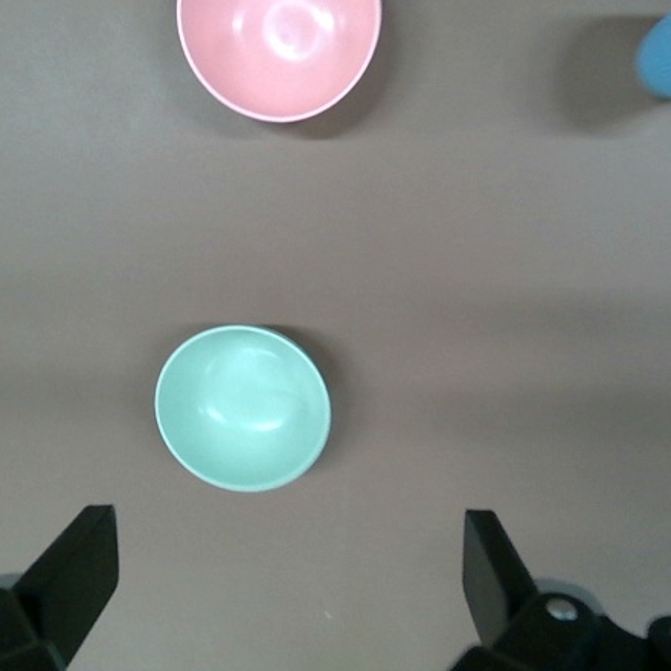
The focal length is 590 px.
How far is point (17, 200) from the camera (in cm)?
48.0
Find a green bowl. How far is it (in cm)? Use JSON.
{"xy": [241, 397], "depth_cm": 50.2}
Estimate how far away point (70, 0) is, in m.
0.44
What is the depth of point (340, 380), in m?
0.50
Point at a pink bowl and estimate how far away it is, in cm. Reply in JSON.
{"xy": [278, 14], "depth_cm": 42.2}
